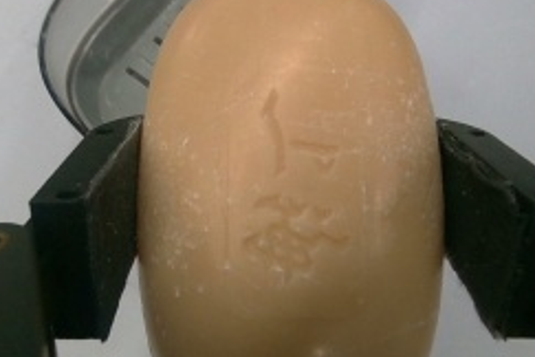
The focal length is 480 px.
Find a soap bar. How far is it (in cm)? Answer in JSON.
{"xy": [291, 195], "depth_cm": 7.7}
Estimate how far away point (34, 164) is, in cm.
21.0
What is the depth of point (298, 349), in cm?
7.6
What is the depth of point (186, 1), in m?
0.188
